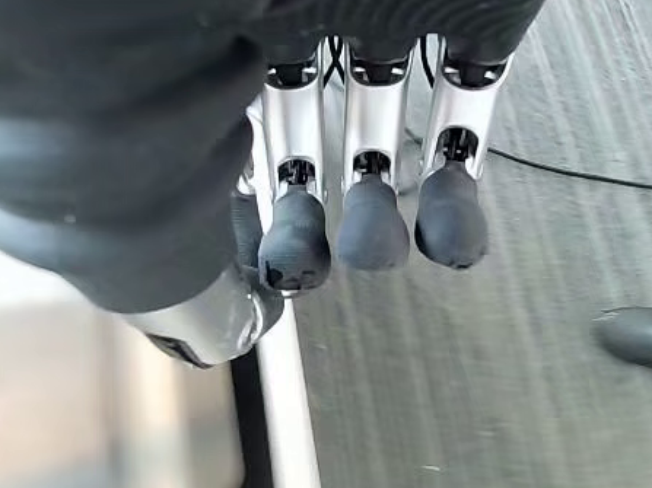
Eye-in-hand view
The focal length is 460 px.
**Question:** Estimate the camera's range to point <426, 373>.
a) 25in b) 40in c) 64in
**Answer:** a

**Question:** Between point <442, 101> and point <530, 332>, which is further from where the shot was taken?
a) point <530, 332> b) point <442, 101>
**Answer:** a

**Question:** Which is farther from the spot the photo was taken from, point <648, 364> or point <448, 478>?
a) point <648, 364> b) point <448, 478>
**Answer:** b

